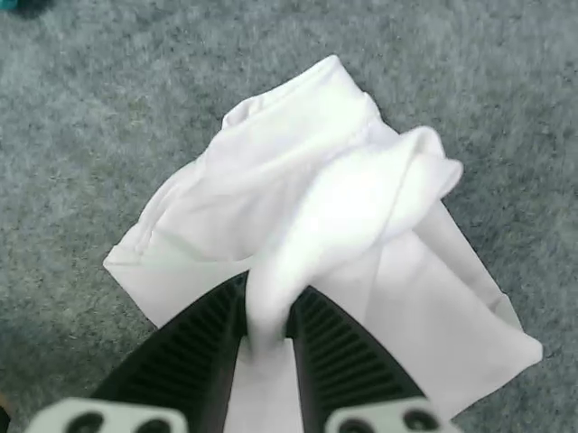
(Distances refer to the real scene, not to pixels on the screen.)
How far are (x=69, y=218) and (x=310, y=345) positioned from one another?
12.8 cm

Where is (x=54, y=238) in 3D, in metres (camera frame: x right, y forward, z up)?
(-0.104, 0.174, -0.009)

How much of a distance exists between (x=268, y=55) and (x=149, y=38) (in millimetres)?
48

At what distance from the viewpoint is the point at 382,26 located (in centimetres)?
16.8

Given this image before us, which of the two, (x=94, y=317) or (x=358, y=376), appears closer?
(x=358, y=376)

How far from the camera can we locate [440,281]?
0.530 ft

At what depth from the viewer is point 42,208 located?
0.563 ft

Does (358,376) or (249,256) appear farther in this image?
(249,256)

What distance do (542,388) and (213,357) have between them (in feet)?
0.609

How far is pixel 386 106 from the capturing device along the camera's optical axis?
17.4 centimetres

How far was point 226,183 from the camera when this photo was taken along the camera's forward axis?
0.154 meters

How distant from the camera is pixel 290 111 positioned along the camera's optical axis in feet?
0.497

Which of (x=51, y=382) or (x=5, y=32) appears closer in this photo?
(x=5, y=32)

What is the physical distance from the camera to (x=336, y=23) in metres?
0.166

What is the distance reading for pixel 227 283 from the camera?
0.399ft

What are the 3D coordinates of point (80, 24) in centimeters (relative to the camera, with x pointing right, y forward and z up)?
(-8.6, 16.1, 7.6)

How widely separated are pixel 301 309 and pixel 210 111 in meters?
0.097
